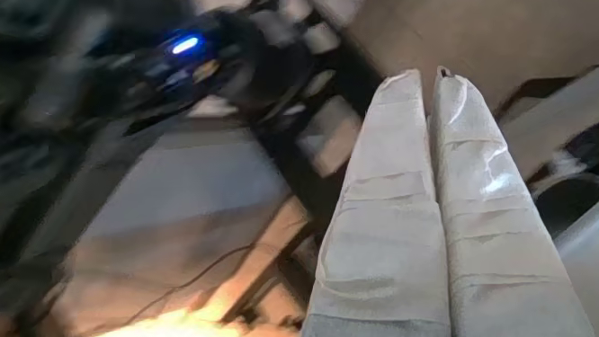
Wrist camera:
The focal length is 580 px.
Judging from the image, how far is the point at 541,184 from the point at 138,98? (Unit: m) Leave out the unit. 0.767
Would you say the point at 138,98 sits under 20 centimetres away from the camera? no
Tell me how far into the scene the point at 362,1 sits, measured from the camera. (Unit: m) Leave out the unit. 1.368
